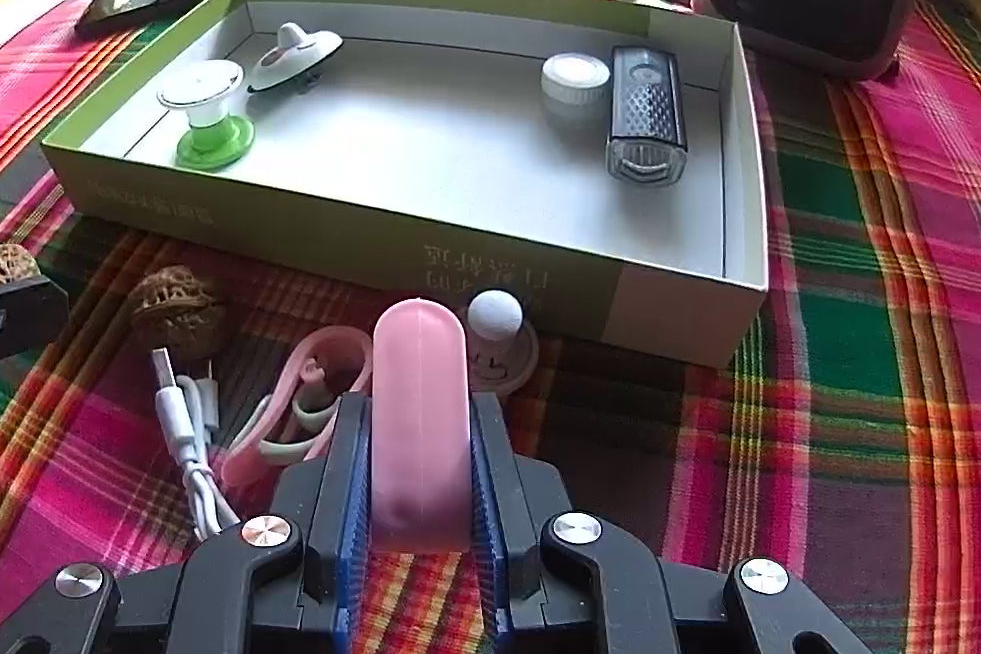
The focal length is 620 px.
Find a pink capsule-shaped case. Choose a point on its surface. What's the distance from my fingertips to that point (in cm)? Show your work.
Where the fingertips would meet: at (416, 427), depth ≈ 12.9 cm
Pink capsule-shaped case: at (418, 416), depth ≈ 10.7 cm
Forward = object depth − fingertip depth = 10.7 − 12.9 = -2.2 cm
Right of the fingertips ≈ 0.0 cm
Down from the fingertips ≈ -0.8 cm
Total distance = √(forward² + right² + down²) = √((-2.2)² + 0.0² + (-0.8)²) = 2.3 cm
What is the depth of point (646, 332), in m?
0.155
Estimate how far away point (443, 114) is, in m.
0.243
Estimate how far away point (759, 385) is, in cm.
15.2
